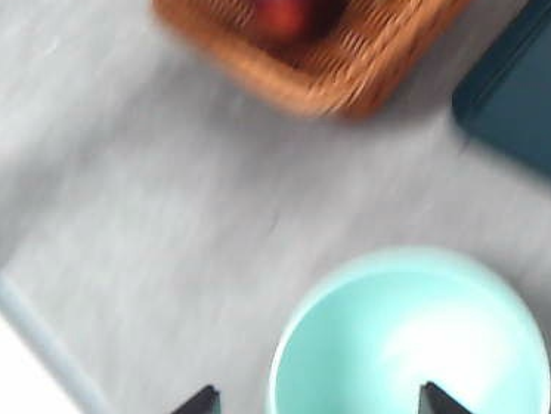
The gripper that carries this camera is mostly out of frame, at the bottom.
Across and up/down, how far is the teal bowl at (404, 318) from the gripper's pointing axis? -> right by 43 millimeters, down by 82 millimeters
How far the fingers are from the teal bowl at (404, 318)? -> 213 millimeters
